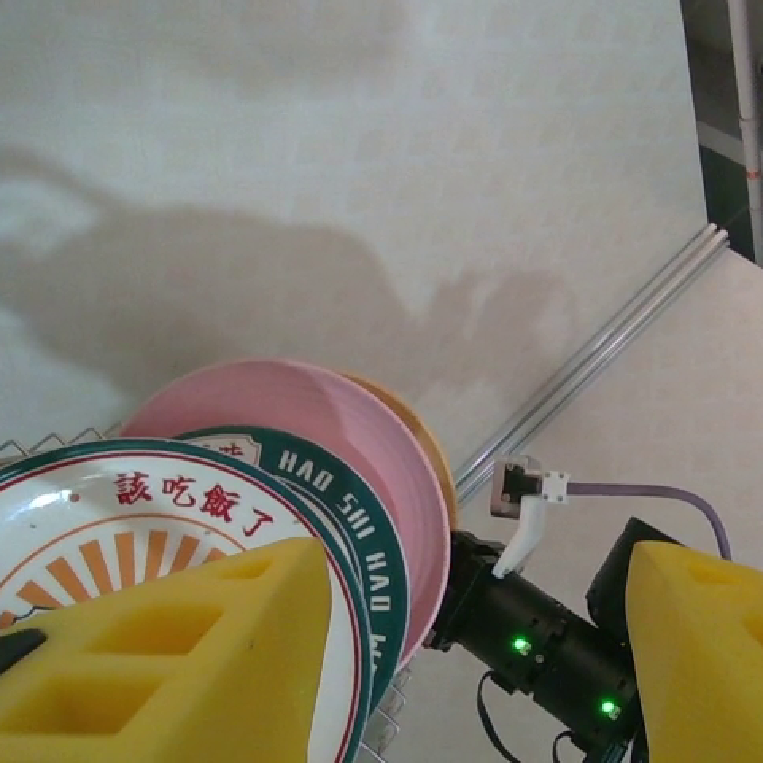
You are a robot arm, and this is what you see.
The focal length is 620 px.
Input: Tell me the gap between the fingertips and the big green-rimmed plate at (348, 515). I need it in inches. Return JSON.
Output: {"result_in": 10.0}
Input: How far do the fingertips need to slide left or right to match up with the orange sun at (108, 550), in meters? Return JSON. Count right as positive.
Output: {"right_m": -0.144}
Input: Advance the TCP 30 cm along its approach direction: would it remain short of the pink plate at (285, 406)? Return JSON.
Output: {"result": false}
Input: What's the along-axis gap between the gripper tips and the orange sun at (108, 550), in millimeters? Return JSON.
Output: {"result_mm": 104}
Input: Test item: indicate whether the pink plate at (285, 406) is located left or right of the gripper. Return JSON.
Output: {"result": "left"}
